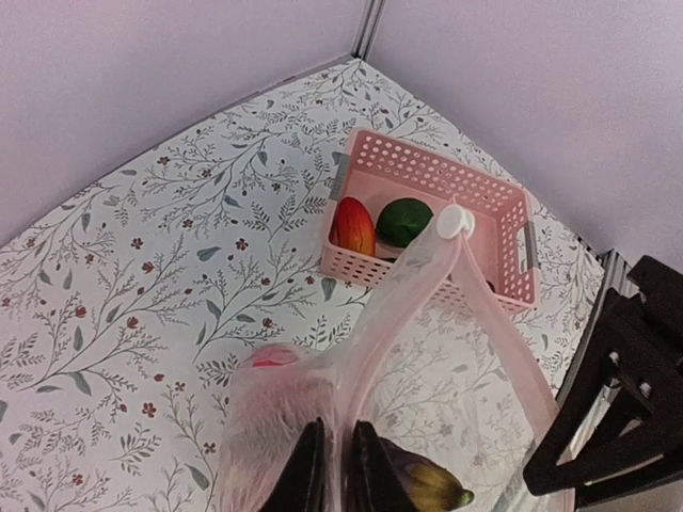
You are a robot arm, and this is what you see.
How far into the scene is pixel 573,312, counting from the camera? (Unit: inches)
20.9in
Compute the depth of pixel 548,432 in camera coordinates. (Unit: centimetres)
12.2cm
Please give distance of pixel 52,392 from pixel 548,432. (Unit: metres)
0.472m
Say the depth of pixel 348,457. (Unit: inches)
3.3in
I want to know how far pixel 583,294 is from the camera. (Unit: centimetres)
55.4cm
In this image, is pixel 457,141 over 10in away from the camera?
Yes
